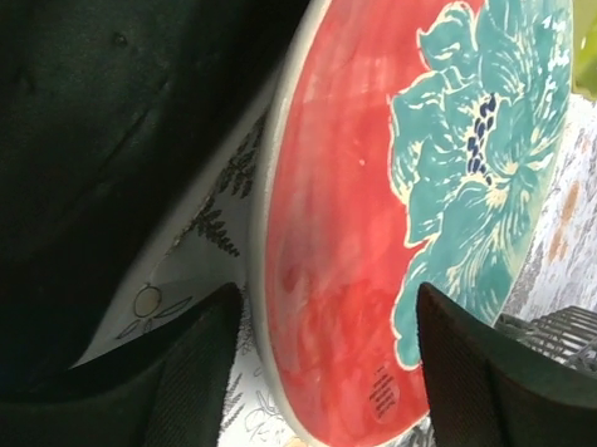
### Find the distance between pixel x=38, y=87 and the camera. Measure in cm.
Estimated at 10.0 cm.

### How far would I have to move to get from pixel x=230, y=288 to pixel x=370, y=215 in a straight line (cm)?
I'd say 6.1 cm.

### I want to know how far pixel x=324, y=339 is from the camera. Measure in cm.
Somewhere near 16.7 cm.

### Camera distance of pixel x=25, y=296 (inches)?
Roughly 4.3 in from the viewpoint.

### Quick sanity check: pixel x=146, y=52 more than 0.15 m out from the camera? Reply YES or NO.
NO

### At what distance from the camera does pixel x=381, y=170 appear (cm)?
Depth: 17.3 cm.

